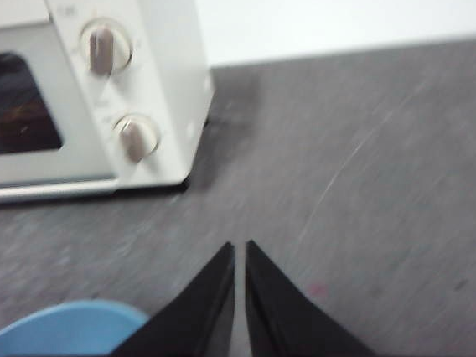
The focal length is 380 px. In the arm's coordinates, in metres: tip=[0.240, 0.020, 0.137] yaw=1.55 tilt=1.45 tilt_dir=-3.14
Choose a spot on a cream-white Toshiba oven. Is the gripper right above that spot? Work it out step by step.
Cream-white Toshiba oven: pixel (89, 91)
Going straight down, the gripper lands: below the picture
Offset right in the picture ≈ -0.115 m
Offset up in the picture ≈ 0.191 m
Picture right, in the arm's axes = (cos(yaw), sin(yaw)) = (cos(1.55), sin(1.55)) = (0.021, 1.000)
Picture up, in the arm's axes = (-sin(yaw), cos(yaw)) = (-1.000, 0.021)
Move = offset right · picture right + offset up · picture up = -0.115 · (0.021, 1.000) + 0.191 · (-1.000, 0.021) = (-0.193, -0.111) m
Target = tip + move = (0.240, 0.020) + (-0.193, -0.111) = (0.047, -0.091) m
Length of the move = √((-0.193)² + (-0.111)²) = 0.223 m
Lined up (within 0.02 m)? 0.223 ≥ 0.02, so no
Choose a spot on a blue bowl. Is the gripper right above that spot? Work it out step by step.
Blue bowl: pixel (81, 327)
Going straight down, the gripper lands: below the picture
Offset right in the picture ≈ -0.100 m
Offset up in the picture ≈ 0.043 m
Picture right, in the arm's axes = (cos(yaw), sin(yaw)) = (cos(1.55), sin(1.55)) = (0.021, 1.000)
Picture up, in the arm's axes = (-sin(yaw), cos(yaw)) = (-1.000, 0.021)
Move = offset right · picture right + offset up · picture up = -0.100 · (0.021, 1.000) + 0.043 · (-1.000, 0.021) = (-0.045, -0.099) m
Target = tip + move = (0.240, 0.020) + (-0.045, -0.099) = (0.195, -0.079) m
Length of the move = √((-0.045)² + (-0.099)²) = 0.109 m
Lined up (within 0.02 m)? 0.109 ≥ 0.02, so no
